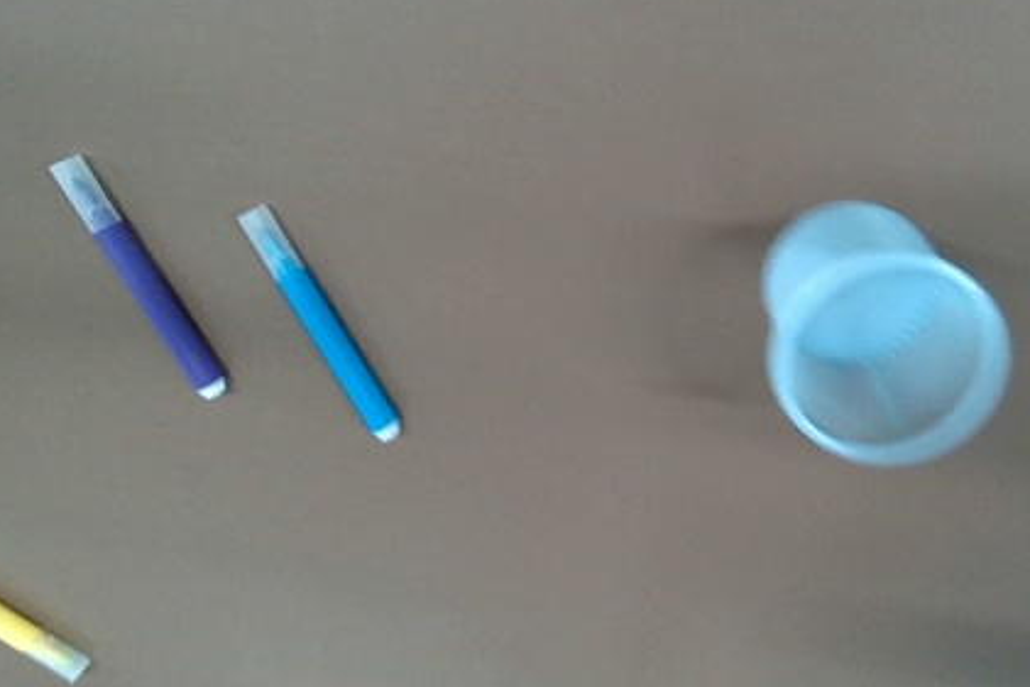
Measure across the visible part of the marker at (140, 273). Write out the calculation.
Actual span ≈ 13.2 cm
Endpoints: (64, 159), (220, 394)
Apparent span = √((220 − 64)² + (394 − 159)²) = 282 px
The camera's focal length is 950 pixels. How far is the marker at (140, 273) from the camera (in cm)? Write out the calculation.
Depth = focal length × actual span ÷ apparent span = 950 × 13.2 ÷ 282 = 44.5 cm
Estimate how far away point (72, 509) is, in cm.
53.0
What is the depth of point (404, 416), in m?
0.496
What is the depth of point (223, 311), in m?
0.477
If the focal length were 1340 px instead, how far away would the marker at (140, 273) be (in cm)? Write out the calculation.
Depth = focal length × actual span ÷ apparent span = 1340 × 13.2 ÷ 282 = 62.7 cm
